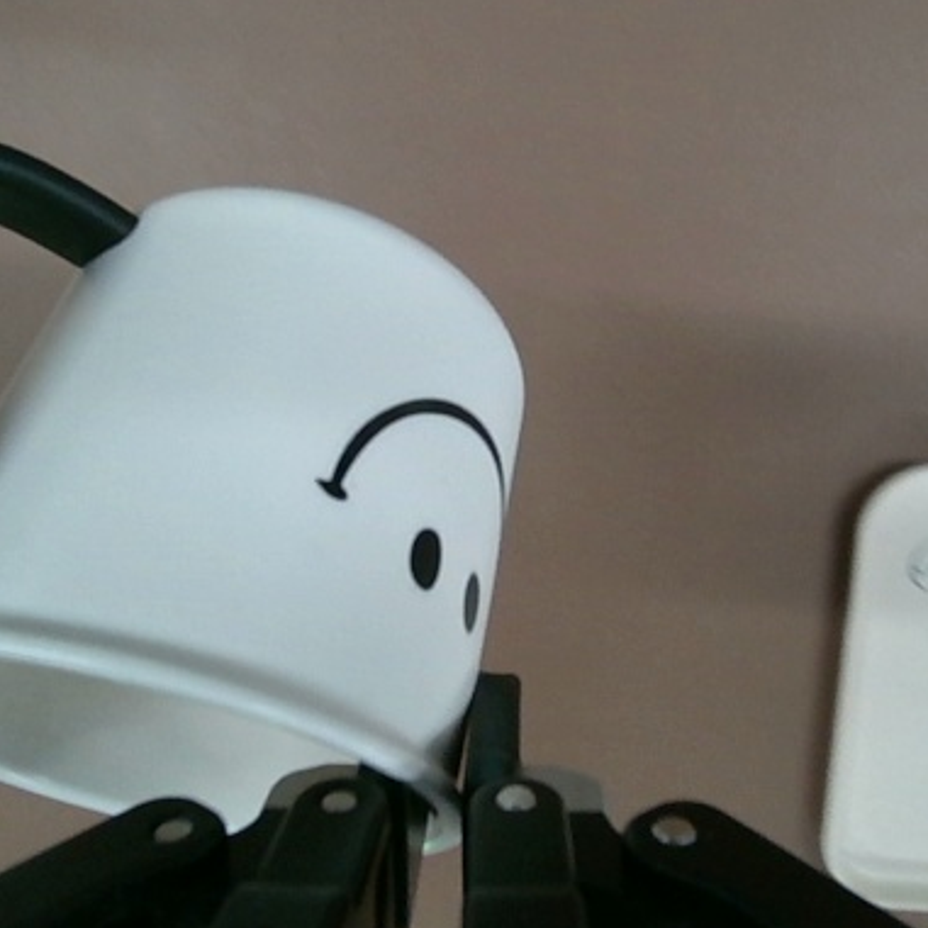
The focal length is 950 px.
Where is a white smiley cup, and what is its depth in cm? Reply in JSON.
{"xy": [200, 571], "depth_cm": 11.2}
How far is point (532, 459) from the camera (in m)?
0.442
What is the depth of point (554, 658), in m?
0.457
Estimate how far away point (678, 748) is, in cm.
46.0
